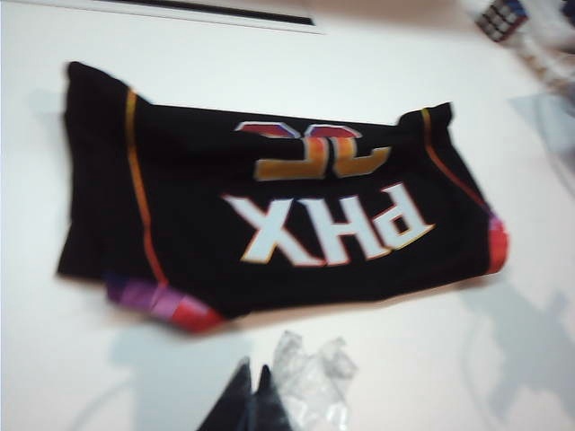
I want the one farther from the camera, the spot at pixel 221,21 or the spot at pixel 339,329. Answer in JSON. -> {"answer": "spot at pixel 221,21"}
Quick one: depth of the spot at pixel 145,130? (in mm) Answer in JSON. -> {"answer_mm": 328}
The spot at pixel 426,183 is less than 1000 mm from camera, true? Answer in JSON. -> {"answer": true}
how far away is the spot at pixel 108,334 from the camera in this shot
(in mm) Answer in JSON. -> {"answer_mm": 278}
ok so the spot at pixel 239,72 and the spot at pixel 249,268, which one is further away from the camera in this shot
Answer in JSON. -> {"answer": "spot at pixel 239,72"}
